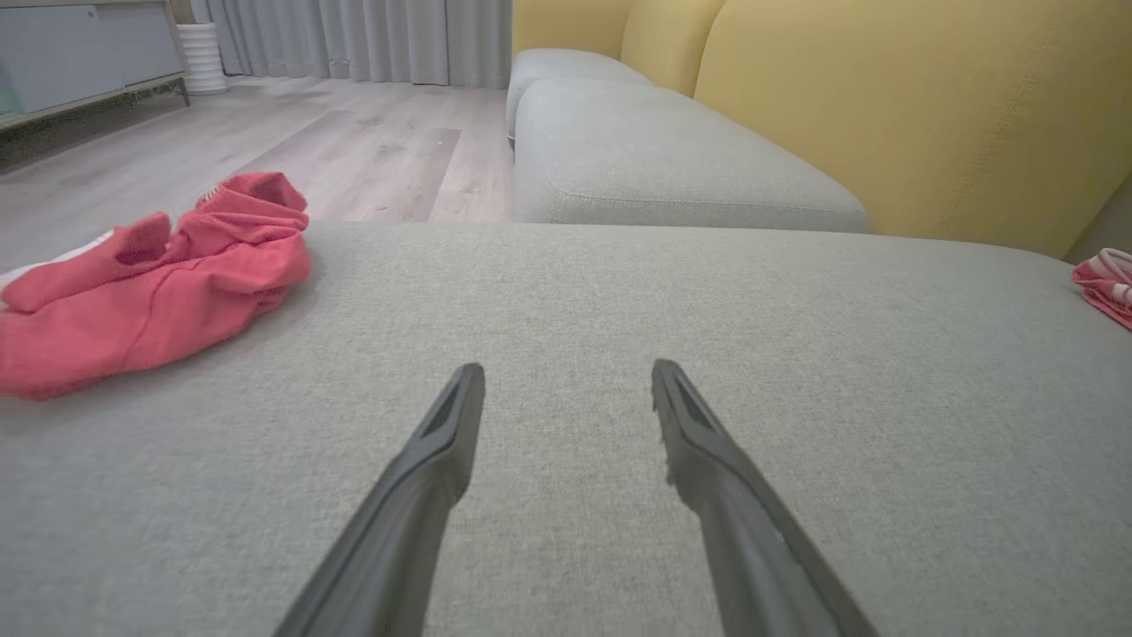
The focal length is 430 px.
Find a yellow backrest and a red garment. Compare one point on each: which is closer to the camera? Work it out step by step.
Yellow backrest: pixel (952, 103), depth ≈ 60.6 cm
Red garment: pixel (116, 310), depth ≈ 21.5 cm
Compare the depths: 21.5 < 60.6
Closer to the camera: red garment
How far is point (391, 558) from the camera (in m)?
0.061
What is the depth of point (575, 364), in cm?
25.0
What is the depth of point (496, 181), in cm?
162.4
